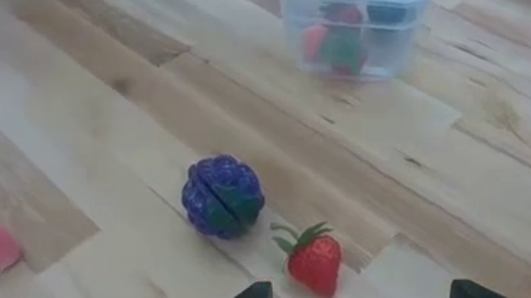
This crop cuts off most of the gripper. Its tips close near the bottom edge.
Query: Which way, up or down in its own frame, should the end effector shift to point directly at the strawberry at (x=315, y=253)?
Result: Down.
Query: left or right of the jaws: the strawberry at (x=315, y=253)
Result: Left.
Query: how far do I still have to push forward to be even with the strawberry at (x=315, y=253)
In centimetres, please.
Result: 14.2 centimeters.
